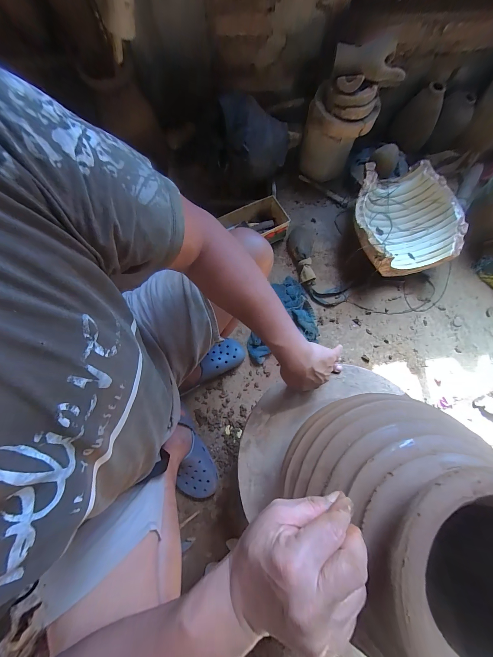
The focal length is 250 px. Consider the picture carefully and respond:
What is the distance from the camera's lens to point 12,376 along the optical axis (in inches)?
6.20

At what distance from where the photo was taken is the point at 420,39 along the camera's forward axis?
0.751 metres

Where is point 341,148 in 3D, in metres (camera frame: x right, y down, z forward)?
(0.302, -0.576, 0.793)

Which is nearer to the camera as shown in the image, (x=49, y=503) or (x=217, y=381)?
(x=49, y=503)

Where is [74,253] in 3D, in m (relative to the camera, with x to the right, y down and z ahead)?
(-0.134, -0.058, 0.193)

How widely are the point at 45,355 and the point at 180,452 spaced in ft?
1.713

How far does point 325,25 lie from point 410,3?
0.236m

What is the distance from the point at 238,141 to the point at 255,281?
59.3 cm

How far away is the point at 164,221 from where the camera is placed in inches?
10.11

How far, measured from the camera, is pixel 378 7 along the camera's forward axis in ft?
2.255

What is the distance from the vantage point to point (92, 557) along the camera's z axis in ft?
1.279

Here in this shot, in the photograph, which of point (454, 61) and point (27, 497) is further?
point (454, 61)

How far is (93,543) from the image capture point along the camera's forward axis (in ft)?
1.290

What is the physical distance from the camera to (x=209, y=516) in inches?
27.08

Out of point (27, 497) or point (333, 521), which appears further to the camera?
point (333, 521)

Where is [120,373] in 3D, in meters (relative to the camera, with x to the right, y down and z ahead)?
(-0.125, 0.045, 0.248)

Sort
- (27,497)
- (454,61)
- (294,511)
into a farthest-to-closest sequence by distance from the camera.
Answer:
(454,61) → (294,511) → (27,497)

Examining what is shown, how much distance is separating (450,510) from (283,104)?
1.158 metres

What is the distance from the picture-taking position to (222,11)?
2.099 feet

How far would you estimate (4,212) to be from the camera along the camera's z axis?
14.9 centimetres

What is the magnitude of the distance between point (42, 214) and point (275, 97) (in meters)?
1.024

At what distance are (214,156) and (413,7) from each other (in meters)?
0.669

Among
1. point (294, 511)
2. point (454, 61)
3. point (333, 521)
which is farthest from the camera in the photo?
point (454, 61)
